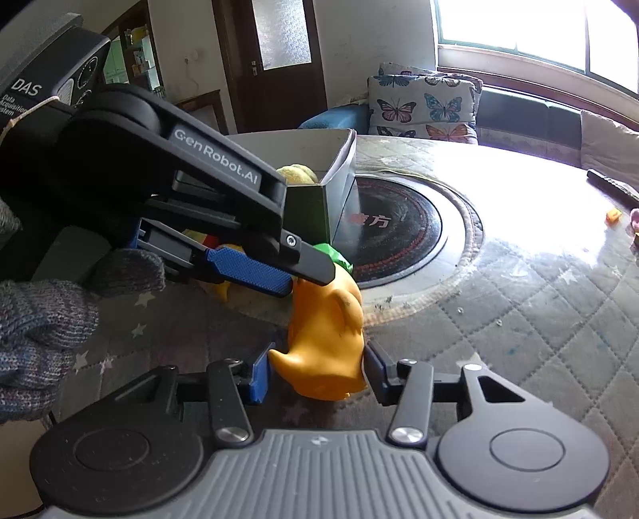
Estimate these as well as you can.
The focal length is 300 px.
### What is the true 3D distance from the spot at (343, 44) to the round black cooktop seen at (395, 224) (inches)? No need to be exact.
Looks like 76 in.

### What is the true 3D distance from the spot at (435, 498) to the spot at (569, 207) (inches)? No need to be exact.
Looks like 17 in.

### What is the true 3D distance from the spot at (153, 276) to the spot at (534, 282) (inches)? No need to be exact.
Looks like 11 in.

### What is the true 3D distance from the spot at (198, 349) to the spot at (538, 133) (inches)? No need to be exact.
Looks like 77 in.

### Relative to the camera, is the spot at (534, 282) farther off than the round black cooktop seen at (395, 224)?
No.

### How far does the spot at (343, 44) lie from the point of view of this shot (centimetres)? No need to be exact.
154 cm from the camera.

